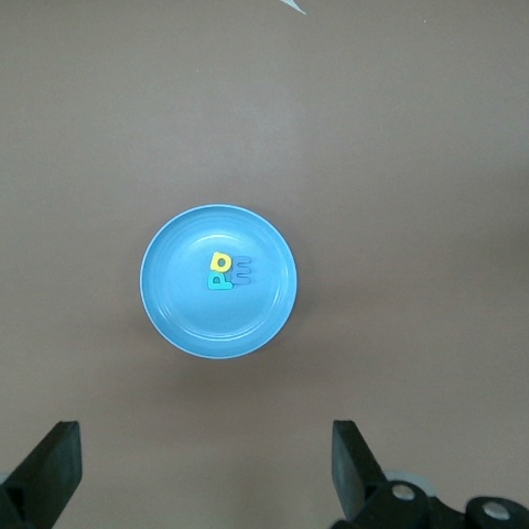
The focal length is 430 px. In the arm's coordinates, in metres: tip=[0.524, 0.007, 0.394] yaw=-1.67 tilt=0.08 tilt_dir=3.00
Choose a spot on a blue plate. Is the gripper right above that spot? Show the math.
Blue plate: pixel (217, 269)
Where the gripper would land: (227, 266)
Offset right in the image ~ -0.013 m
Offset up in the image ~ -0.004 m
Image right, in the arm's axes = (cos(yaw), sin(yaw)) = (cos(-1.67), sin(-1.67)) = (-0.099, -0.995)
Image up, in the arm's axes = (-sin(yaw), cos(yaw)) = (0.995, -0.099)
Move = offset right * image right + offset up * image up = -0.013 * (-0.099, -0.995) + (-0.004) * (0.995, -0.099) = (-0.003, 0.013) m
New position = tip + move = (0.524, 0.007) + (-0.003, 0.013) = (0.521, 0.020) m
Distance to move = sqrt((-0.003)**2 + 0.013**2) = 0.013 m
Lined up (within 0.02 m)? 0.013 < 0.02, so yes
